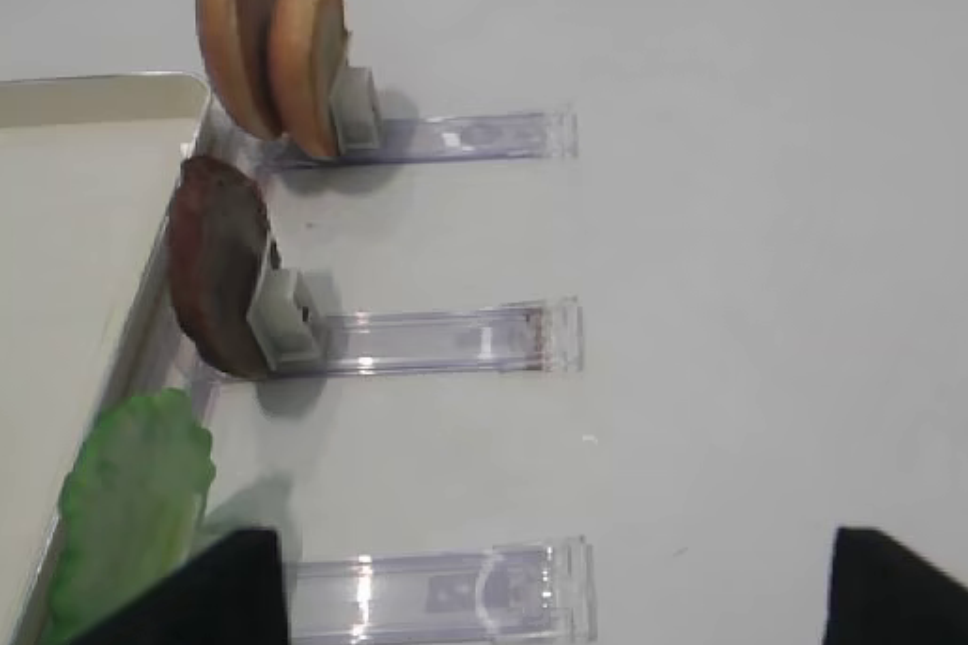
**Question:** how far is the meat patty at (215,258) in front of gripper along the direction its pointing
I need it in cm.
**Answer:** Approximately 24.4 cm.

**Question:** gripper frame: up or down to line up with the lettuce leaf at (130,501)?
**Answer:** Down.

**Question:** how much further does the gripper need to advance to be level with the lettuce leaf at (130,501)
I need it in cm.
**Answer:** Approximately 15.0 cm.

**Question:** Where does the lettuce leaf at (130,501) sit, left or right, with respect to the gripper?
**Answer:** Left.

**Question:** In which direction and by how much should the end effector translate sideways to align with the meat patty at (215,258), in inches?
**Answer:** 5.1 in left.

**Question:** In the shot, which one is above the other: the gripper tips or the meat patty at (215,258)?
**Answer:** The meat patty at (215,258).

